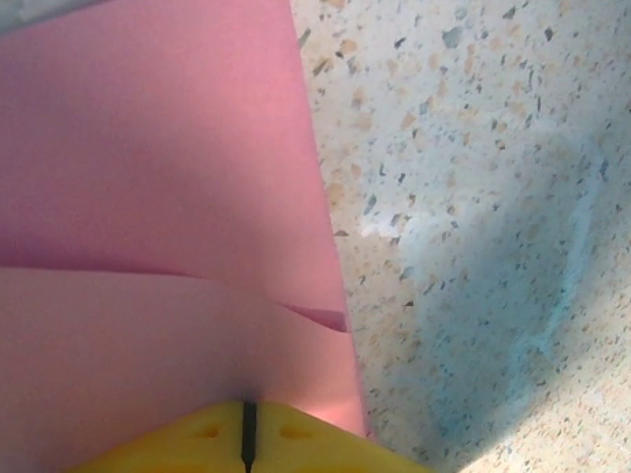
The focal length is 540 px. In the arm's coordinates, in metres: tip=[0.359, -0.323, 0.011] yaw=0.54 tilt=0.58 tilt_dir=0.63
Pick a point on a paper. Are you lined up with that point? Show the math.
Paper: pixel (70, 249)
Where the gripper would land: (243, 423)
Error right in the picture: about -0.026 m
Error up in the picture: about 0.041 m
Picture right, in the arm's axes = (cos(yaw), sin(yaw)) = (cos(0.54), sin(0.54)) = (0.858, 0.514)
Picture up, in the arm's axes = (-sin(yaw), cos(yaw)) = (-0.514, 0.858)
Move = error right * picture right + error up * picture up = -0.026 * (0.858, 0.514) + 0.041 * (-0.514, 0.858) = (-0.043, 0.022) m
Target = tip + move = (0.359, -0.323) + (-0.043, 0.022) = (0.316, -0.301) m
Distance to move = sqrt((-0.043)^2 + 0.022^2) = 0.048 m
Lined up (within 0.02 m)? 0.048 >= 0.02, so no
